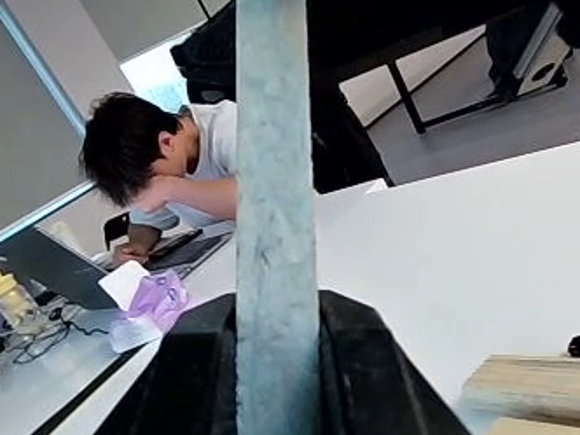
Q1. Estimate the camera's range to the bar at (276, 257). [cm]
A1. 8.1 centimeters.

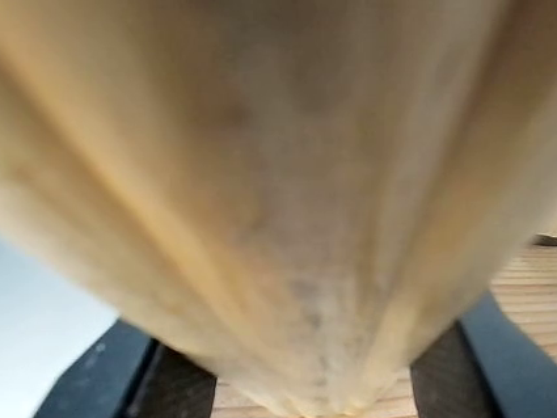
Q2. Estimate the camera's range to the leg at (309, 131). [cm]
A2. 4.1 centimeters.

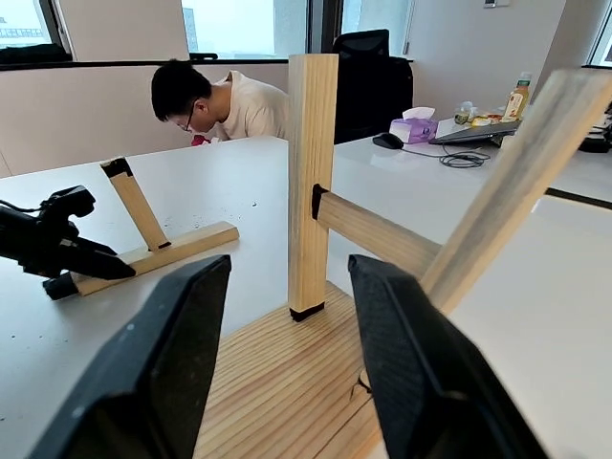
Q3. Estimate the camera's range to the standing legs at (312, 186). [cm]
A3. 20.3 centimeters.

